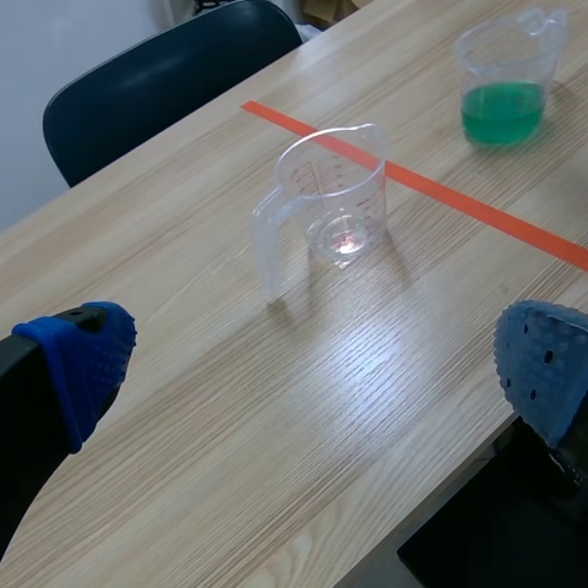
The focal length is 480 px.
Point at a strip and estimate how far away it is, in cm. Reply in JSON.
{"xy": [524, 232], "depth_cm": 39.7}
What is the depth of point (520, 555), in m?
0.319
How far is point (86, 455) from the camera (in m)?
0.376
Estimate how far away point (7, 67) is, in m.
1.051
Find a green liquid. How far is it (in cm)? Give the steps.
Position in the image: (500, 113)
Opposite edges: (503, 82), (503, 143)
Size in pixels = 143 - 82 = 61 px
Real size ~ 5.9 cm
Depth = focal length * real size / size in pixels = 480 * 5.9 / 61 = 46.4 cm
